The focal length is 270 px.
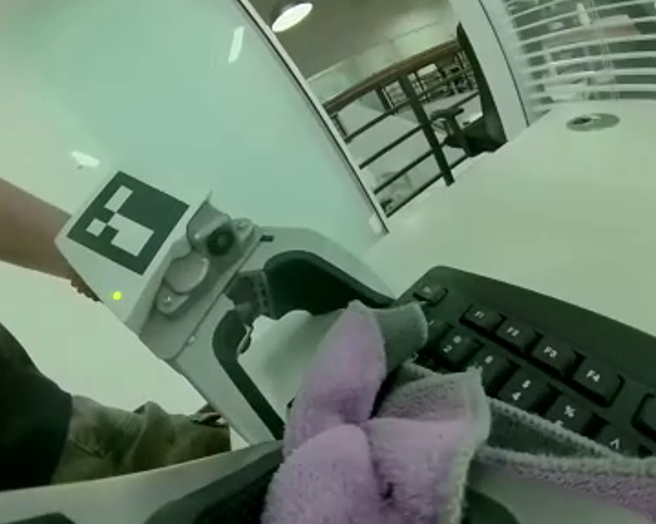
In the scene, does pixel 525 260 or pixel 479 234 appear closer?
pixel 525 260

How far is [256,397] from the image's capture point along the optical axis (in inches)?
5.32

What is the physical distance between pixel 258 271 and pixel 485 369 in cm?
13.4

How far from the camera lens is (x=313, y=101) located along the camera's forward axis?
114.2 cm

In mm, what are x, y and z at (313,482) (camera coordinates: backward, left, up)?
(-64, 4, -63)

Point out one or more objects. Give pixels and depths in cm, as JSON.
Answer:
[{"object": "keyboard", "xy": [569, 375], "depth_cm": 8.0}, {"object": "cloth", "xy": [366, 495], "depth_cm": 6.0}]

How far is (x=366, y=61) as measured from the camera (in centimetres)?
339.8

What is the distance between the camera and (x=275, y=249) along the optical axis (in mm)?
176

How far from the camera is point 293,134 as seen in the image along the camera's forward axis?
1174 millimetres

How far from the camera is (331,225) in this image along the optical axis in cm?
135.7

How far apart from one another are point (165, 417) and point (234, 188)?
1.07 m

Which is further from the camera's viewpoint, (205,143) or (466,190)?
(205,143)

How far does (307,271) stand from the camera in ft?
0.61

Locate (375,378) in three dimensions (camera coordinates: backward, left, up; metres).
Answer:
(-0.097, -0.018, -0.044)

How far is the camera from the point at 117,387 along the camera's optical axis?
4.086 ft

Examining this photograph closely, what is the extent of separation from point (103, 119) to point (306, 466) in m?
1.38

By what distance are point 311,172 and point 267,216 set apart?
0.28m

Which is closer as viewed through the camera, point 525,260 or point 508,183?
point 525,260
